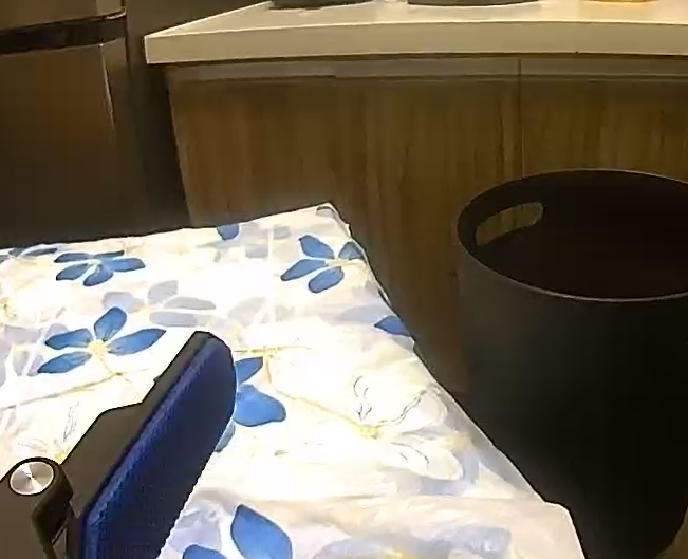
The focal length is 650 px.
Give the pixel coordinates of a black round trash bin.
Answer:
(602,316)

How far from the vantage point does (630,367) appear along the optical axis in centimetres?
37.2

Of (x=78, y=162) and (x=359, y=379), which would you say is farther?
(x=78, y=162)

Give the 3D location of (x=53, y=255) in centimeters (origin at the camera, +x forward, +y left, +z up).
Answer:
(65.0, 31.2, 1.3)

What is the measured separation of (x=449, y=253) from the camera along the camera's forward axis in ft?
3.572

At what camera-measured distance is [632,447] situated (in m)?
0.415

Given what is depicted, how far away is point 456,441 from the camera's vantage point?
387 millimetres

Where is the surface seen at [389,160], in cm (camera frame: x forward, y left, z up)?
(104.2, -7.2, 19.2)

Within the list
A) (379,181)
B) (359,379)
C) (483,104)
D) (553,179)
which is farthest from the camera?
(379,181)

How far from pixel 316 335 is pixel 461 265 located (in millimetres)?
128

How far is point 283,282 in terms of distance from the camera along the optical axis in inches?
23.26

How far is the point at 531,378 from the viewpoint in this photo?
1.346 ft

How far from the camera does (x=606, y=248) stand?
1.810ft

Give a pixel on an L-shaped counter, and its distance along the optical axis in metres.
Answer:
(463, 25), 0.894 metres

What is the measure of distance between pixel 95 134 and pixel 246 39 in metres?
0.306

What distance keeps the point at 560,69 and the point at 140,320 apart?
70.4cm

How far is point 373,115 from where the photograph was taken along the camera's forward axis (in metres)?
1.014

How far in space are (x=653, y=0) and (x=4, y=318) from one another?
1.236m

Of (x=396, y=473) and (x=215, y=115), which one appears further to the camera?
(x=215, y=115)
